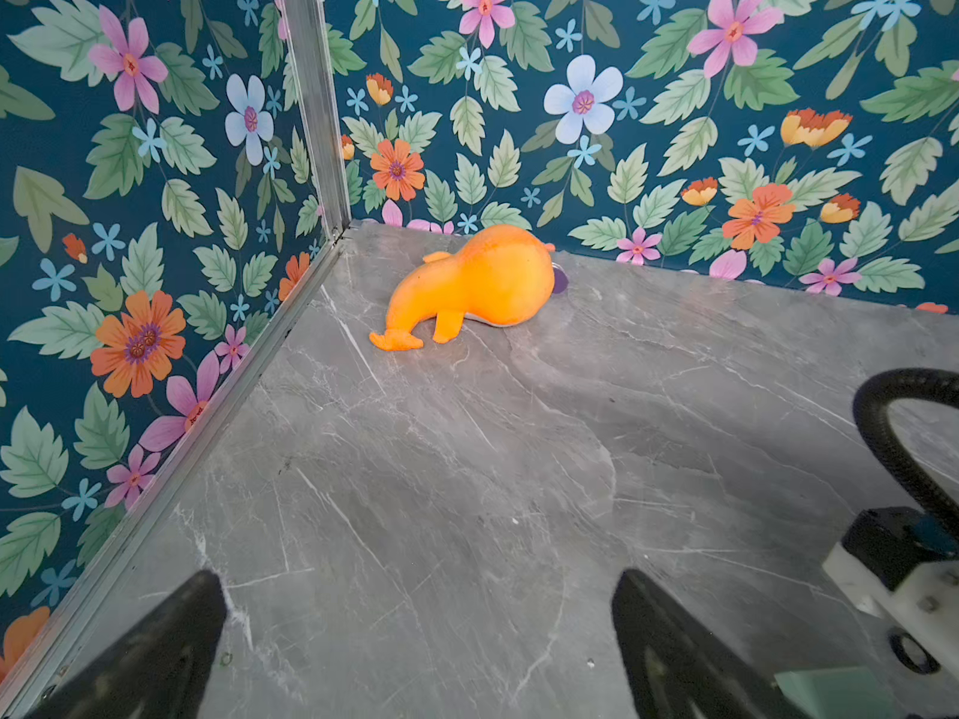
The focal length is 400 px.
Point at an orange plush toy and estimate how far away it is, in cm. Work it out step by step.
Location: (490, 283)
Opposite edges: (389, 305), (551, 263)
Size in pixels = √((551 - 389)² + (305 - 263)²) = 167 px
True size ≈ 18.9 cm
Depth = focal length · true size / size in pixels = 400 · 18.9 / 167 = 45.3 cm
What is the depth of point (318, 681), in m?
0.279
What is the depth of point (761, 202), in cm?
49.9
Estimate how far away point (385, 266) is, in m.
0.582
